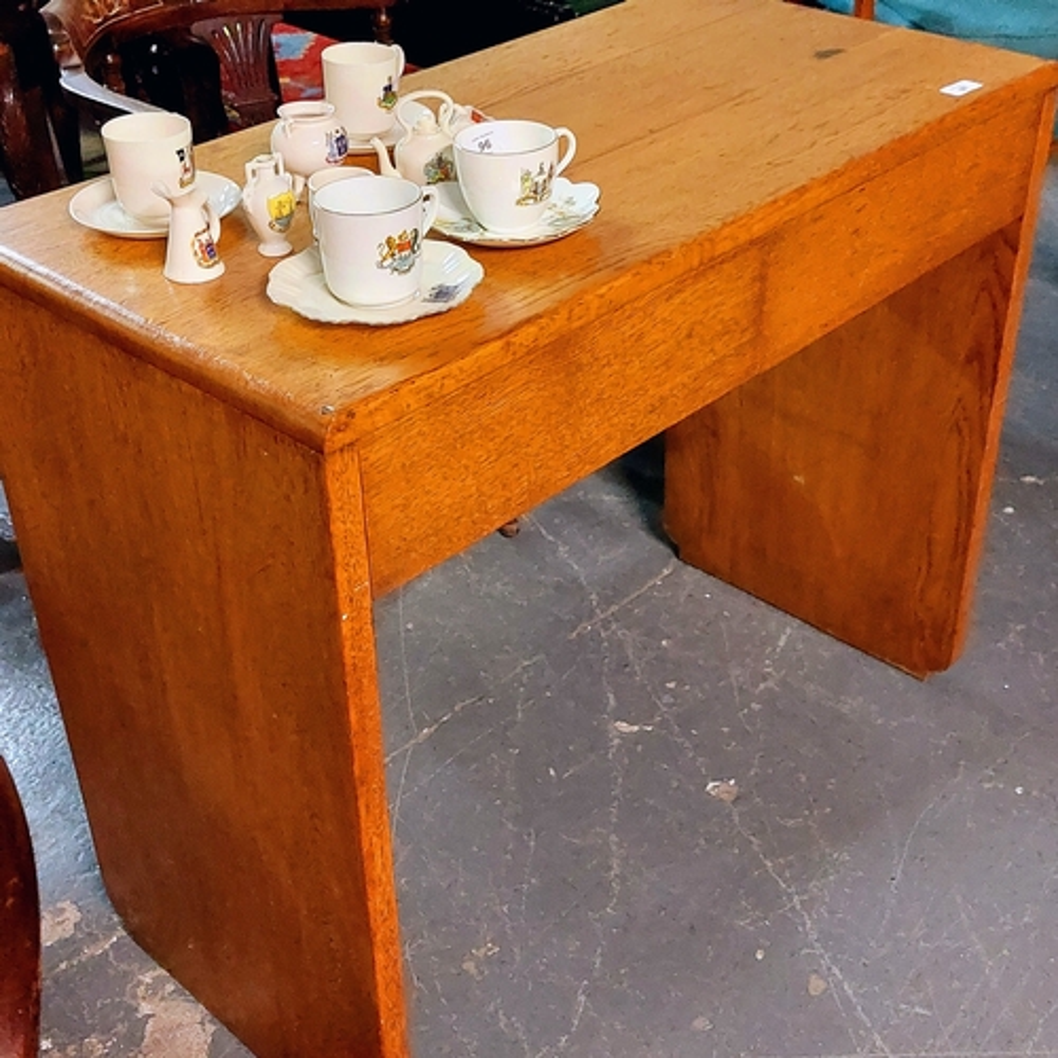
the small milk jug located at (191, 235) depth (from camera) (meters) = 1.5
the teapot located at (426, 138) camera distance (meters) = 1.6
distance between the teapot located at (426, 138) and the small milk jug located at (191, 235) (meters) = 0.2
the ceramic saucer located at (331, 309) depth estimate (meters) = 1.5
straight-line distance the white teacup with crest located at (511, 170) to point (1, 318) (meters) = 0.4
